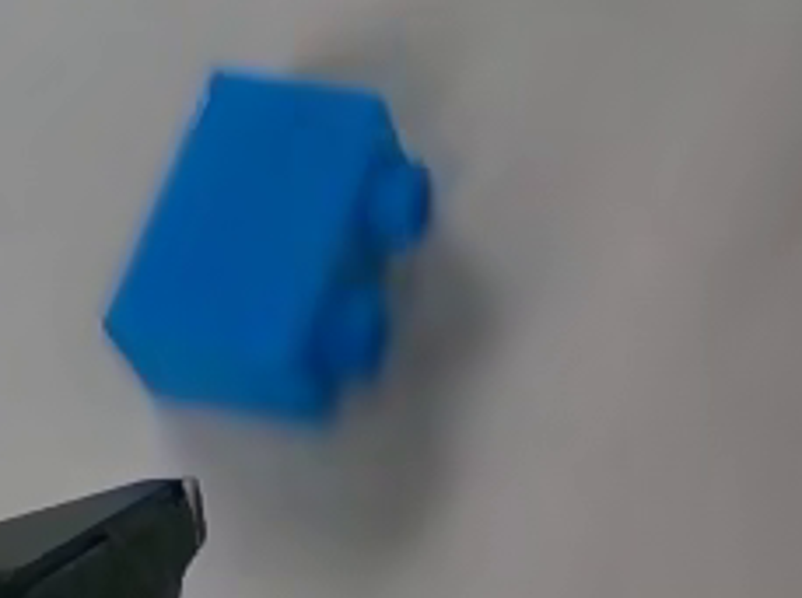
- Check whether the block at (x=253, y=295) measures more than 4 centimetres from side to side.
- No
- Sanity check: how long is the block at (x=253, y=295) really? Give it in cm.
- ~3.4 centimetres
